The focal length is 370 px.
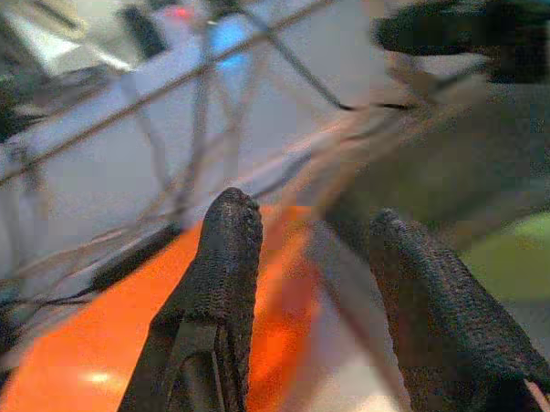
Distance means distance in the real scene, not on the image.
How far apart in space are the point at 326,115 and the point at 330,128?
0.020m

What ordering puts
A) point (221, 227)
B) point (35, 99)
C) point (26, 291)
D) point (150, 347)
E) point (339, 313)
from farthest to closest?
point (26, 291) → point (35, 99) → point (339, 313) → point (221, 227) → point (150, 347)

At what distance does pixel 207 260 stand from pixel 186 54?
46.9 centimetres

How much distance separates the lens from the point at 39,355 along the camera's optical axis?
23.5 cm

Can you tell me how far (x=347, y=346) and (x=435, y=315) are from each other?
13.6cm

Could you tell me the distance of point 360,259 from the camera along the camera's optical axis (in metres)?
0.263

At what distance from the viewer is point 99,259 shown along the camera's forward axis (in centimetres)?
54.0

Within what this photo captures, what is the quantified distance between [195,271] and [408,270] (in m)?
0.044

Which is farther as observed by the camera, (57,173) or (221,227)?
(57,173)

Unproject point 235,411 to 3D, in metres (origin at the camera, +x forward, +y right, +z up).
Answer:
(0.067, -0.007, -0.038)

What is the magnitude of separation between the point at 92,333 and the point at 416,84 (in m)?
0.448

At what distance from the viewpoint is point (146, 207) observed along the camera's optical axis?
529mm

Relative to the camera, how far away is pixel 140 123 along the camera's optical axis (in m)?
0.503

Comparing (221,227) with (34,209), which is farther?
(34,209)

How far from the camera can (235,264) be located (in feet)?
0.238

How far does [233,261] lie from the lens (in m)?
0.073

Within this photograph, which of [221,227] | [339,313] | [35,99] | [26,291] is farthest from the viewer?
[26,291]

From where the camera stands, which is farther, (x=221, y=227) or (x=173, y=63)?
(x=173, y=63)

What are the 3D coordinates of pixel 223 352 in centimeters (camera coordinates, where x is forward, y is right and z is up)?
(6.3, -0.9, -2.5)

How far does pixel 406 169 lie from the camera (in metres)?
0.482

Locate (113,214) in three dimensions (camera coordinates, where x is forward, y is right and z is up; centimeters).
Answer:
(52.8, -22.8, -1.3)

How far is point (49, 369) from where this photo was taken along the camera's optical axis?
0.226 meters

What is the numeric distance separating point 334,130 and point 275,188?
124 millimetres
